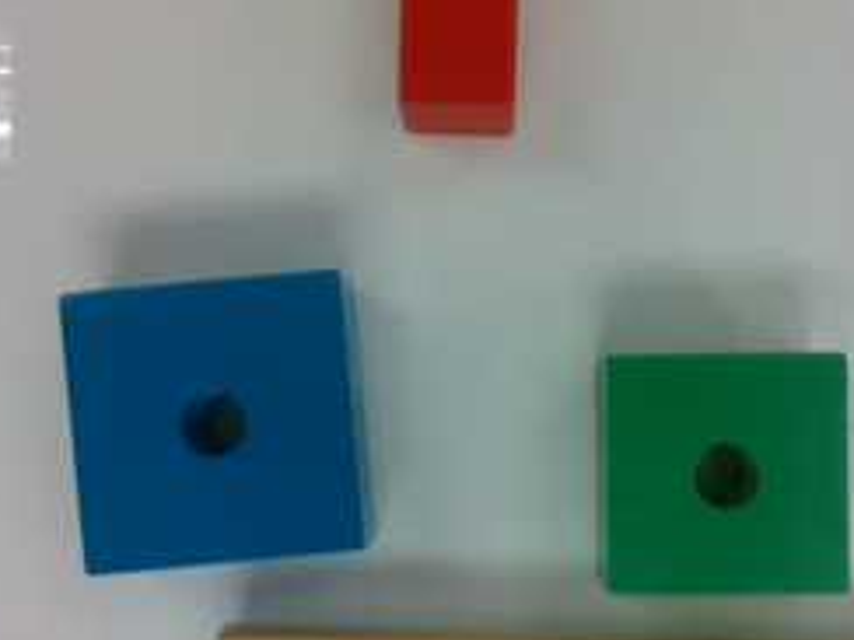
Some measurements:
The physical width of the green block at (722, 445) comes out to 6 cm.
